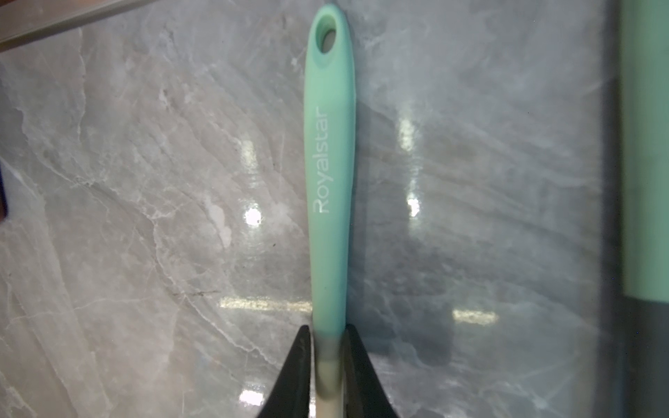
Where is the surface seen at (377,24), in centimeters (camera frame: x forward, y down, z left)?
(8.7, -6.2, -1.9)

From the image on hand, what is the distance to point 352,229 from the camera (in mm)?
94

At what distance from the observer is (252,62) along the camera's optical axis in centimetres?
10.0

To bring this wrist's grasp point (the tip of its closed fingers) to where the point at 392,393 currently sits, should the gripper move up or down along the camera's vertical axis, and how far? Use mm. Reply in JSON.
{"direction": "down", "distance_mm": 21}

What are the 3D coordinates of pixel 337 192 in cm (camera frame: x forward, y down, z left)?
(8.5, -0.4, -0.3)

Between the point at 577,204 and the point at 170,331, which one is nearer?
the point at 577,204

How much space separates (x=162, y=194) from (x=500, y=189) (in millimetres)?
145

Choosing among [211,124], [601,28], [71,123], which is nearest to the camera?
[601,28]

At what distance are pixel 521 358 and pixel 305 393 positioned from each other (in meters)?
0.076

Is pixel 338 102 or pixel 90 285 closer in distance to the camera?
pixel 338 102

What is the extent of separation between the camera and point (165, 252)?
0.117m

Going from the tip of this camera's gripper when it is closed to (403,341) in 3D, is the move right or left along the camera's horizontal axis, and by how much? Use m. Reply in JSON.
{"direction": "right", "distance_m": 0.029}

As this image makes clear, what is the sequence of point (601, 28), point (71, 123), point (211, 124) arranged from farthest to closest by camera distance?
point (71, 123) → point (211, 124) → point (601, 28)

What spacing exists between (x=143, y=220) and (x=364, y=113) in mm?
119

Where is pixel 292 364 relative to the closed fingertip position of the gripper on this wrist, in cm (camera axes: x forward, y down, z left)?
(-1.8, -0.1, 1.2)

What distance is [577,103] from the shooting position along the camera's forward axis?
7.5 centimetres

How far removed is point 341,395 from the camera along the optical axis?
0.296 feet

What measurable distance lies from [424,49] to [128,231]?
15.7 cm

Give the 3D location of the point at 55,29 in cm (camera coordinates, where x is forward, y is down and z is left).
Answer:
(12.7, -8.9, 14.9)

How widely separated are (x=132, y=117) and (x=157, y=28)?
41 millimetres

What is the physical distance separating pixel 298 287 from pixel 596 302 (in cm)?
10.4

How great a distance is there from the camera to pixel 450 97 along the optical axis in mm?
83

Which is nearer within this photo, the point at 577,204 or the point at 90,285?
the point at 577,204

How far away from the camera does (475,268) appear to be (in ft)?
0.277

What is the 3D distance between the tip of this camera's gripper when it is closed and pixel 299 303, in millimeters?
18

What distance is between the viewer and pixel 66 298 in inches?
5.36

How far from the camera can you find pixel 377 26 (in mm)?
88
